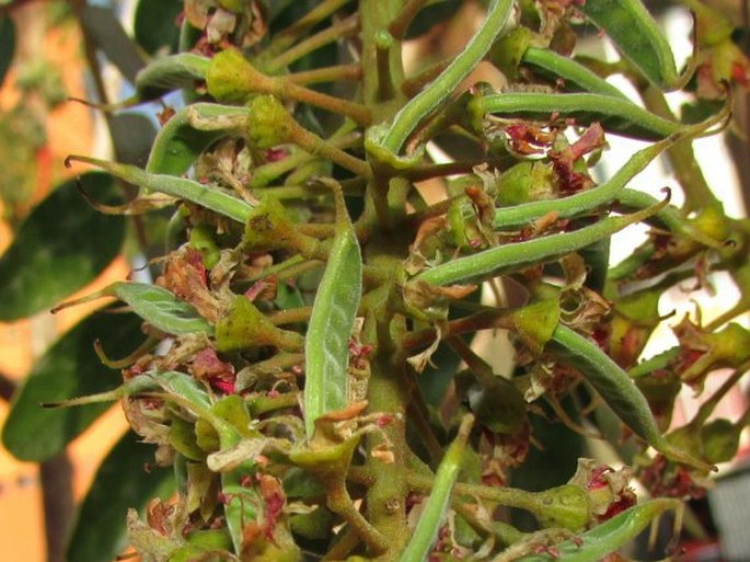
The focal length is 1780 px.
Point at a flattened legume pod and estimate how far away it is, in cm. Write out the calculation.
Position in the image: (333, 322)
Opposite edges: (309, 438), (339, 186)
Span in the image = √((339 − 309)² + (438 − 186)²) = 254 px
True span ≈ 3.1 cm
Distance = focal length × true span / span in the image = 1780 × 3.1 / 254 = 21.7 cm
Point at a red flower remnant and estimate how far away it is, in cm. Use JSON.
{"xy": [528, 138], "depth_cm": 24.2}
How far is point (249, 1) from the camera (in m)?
0.290
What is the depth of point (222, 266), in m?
0.240
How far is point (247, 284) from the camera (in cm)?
25.1
